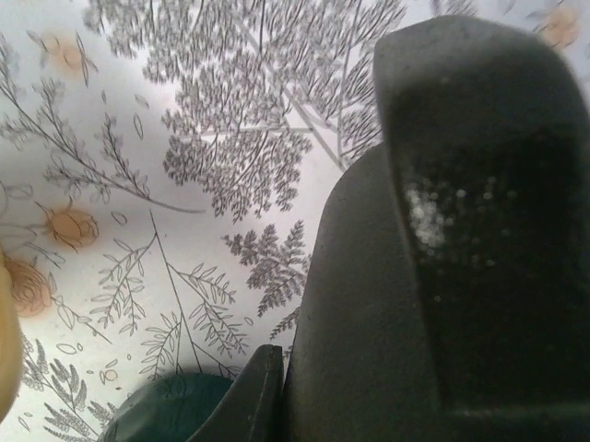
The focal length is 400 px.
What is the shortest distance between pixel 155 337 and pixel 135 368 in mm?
20

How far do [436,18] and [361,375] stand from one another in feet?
0.43

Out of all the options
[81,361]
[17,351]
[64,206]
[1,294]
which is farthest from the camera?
[81,361]

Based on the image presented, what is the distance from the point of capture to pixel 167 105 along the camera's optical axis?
0.501ft

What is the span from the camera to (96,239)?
16.8 centimetres

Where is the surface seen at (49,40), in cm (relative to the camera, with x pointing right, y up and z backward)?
(-9.0, 6.6, -14.6)

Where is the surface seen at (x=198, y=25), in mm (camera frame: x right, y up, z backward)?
(-35, 71, -145)

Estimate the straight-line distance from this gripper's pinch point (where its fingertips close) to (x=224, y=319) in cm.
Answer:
9.2

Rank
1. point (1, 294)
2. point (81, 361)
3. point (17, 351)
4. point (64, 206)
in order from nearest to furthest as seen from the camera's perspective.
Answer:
point (17, 351), point (1, 294), point (64, 206), point (81, 361)

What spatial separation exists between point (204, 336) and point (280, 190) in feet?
0.25

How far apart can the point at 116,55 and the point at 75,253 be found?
0.273ft

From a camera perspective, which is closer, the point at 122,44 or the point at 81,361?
the point at 122,44

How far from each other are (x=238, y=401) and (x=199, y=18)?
13.1 cm

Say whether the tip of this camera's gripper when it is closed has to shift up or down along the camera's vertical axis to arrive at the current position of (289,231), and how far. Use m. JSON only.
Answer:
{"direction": "up", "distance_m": 0.030}

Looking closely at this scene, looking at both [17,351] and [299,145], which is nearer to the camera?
[17,351]

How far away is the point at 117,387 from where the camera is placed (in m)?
0.19

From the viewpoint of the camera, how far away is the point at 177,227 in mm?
167

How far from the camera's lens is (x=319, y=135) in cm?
15.6

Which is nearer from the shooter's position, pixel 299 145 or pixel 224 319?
pixel 299 145

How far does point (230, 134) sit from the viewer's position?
0.16m

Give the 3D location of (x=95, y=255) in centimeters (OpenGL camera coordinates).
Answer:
(-8.5, -1.5, -17.0)

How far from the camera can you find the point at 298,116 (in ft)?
0.51

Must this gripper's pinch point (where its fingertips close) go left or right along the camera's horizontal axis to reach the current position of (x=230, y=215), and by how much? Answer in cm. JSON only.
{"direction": "left", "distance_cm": 3.0}

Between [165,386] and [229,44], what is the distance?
15.1 cm

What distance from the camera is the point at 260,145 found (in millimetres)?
157

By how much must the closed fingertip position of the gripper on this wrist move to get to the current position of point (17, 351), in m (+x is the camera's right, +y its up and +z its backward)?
(-0.089, -0.005, -0.026)

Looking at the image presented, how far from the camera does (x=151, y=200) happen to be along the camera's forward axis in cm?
16.3
